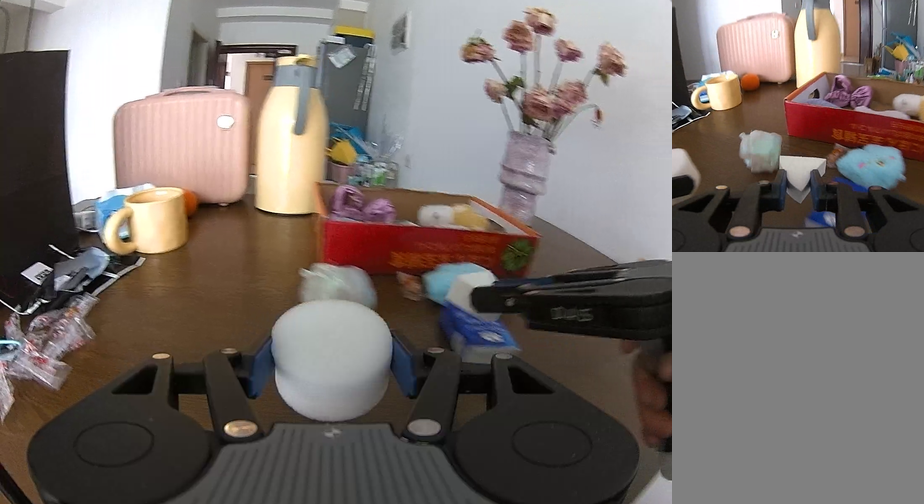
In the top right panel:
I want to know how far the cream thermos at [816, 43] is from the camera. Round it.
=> Roughly 49 cm.
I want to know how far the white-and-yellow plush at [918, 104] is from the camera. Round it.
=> Roughly 37 cm.
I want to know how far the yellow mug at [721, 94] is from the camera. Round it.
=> Roughly 47 cm.
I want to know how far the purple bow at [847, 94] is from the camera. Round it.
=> Roughly 44 cm.
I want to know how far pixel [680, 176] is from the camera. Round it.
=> Roughly 14 cm.
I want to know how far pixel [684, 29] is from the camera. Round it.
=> Roughly 319 cm.
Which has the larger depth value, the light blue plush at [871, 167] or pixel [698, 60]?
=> pixel [698, 60]
